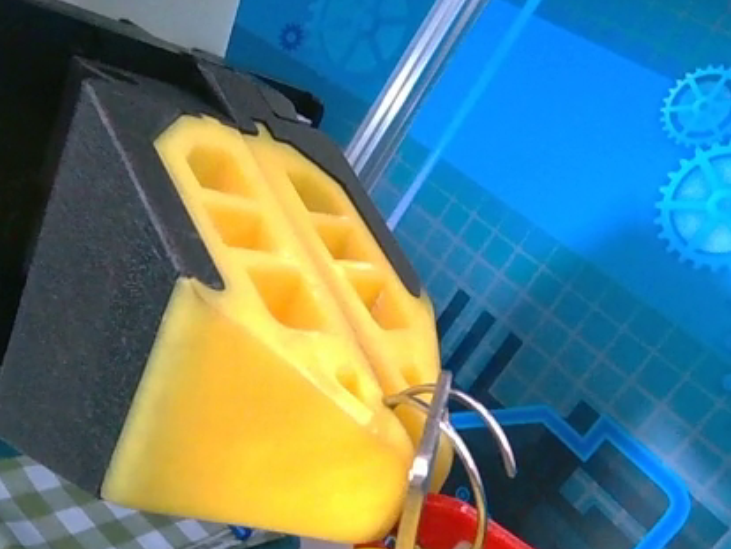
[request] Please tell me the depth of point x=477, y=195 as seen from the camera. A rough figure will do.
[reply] 82 centimetres
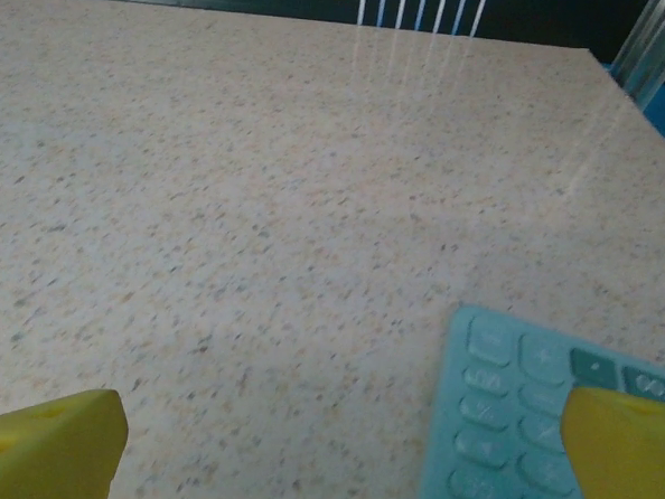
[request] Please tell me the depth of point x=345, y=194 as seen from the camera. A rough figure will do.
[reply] 25 centimetres
